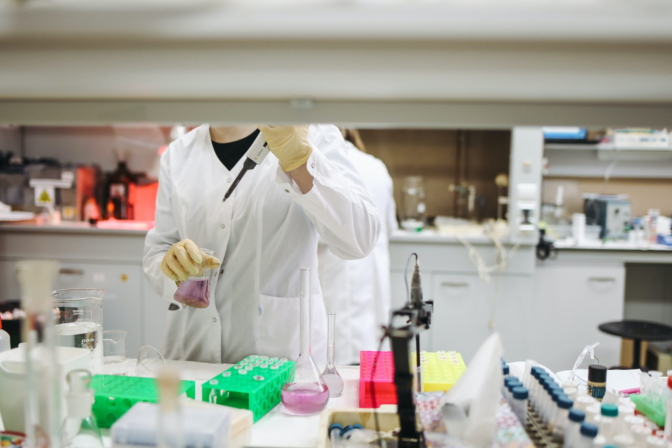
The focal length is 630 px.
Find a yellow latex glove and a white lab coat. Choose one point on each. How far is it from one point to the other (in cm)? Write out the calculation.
Yellow latex glove: at (186, 261), depth ≈ 130.8 cm
White lab coat: at (256, 243), depth ≈ 152.1 cm
Difference in the image plane ≈ 12.1 cm
Depth difference = 152.1 − 130.8 = 21.3 cm
Distance = √(difference in the image plane² + depth difference²) = √(12.1² + 21.3²) = 24.5 cm
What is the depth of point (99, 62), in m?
0.810
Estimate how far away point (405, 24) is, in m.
0.761
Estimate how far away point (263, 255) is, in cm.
153.4
